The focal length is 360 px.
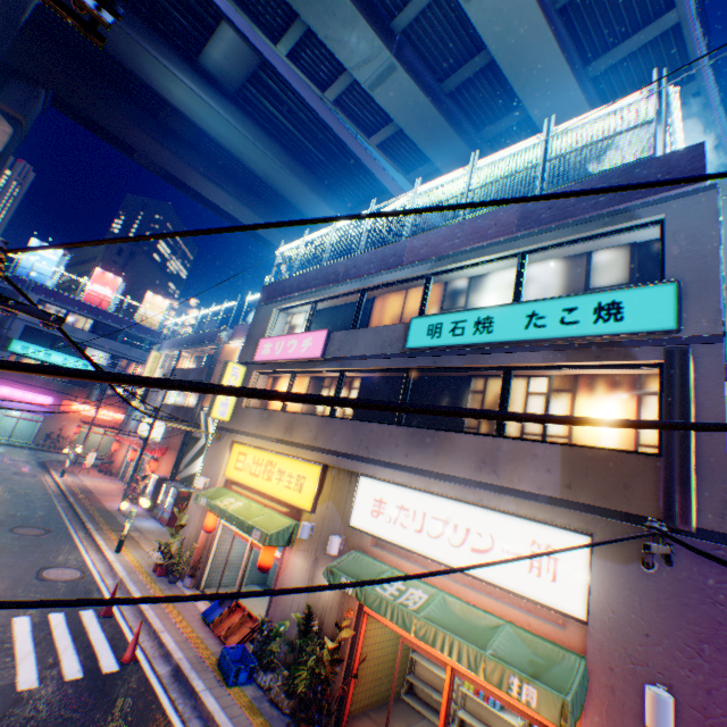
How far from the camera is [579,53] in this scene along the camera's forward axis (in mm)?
15961

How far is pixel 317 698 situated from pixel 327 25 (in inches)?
913

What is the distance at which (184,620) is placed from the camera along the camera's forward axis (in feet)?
35.8

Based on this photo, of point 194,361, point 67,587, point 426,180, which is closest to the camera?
point 67,587

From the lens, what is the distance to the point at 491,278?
9.87 meters

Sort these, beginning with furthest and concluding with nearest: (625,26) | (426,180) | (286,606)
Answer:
(426,180)
(625,26)
(286,606)

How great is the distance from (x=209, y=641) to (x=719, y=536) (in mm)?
11849

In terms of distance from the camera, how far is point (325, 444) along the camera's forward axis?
1102 centimetres

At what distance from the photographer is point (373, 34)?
51.3 ft

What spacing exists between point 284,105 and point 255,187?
9.30 metres

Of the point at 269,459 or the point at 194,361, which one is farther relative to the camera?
the point at 194,361

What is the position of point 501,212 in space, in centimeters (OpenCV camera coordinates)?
(365, -398, 960)

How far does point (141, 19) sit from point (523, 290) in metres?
25.6

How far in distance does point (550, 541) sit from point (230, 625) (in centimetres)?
935

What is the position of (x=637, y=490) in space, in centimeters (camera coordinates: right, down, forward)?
(437, 202, 579)

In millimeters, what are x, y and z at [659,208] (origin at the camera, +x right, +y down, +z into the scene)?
(5746, -3011, 7059)

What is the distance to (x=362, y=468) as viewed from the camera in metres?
9.71

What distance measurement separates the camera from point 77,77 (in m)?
23.1

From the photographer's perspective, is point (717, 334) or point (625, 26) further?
point (625, 26)

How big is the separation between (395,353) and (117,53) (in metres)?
24.9

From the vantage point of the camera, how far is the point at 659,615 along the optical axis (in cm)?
515

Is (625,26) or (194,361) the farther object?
(194,361)

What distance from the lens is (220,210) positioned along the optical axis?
35.9 metres
